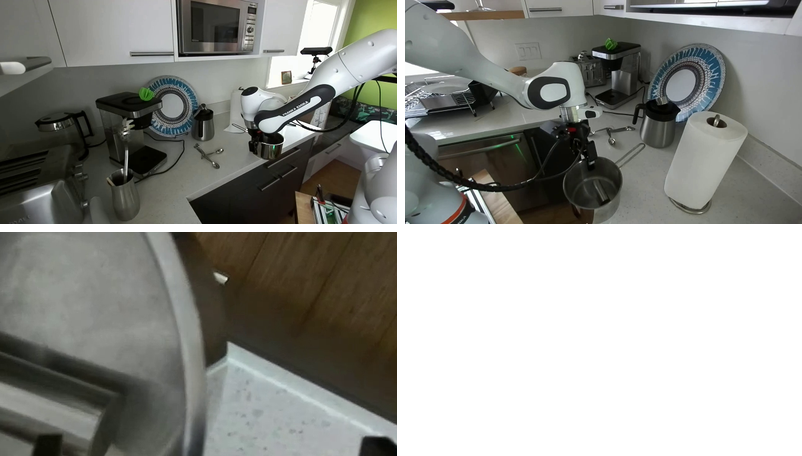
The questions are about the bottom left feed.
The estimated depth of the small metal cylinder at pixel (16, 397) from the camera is 20.6cm.
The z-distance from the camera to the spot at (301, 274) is 108.8cm.
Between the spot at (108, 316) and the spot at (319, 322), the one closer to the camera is the spot at (108, 316).
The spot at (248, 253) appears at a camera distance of 109.7cm.
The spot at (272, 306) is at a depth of 110.3cm.
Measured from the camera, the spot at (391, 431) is 22.4cm away.
